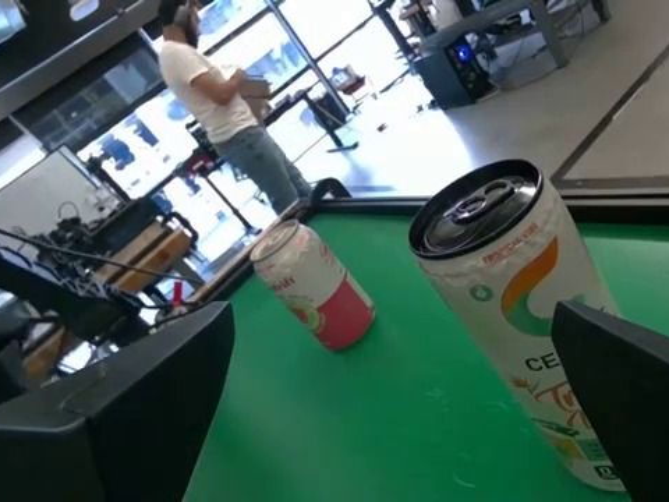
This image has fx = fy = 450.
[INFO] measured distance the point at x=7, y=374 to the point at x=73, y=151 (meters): 3.87
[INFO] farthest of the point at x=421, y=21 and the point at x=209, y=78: point at x=421, y=21
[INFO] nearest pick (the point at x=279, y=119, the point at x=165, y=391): point at x=165, y=391
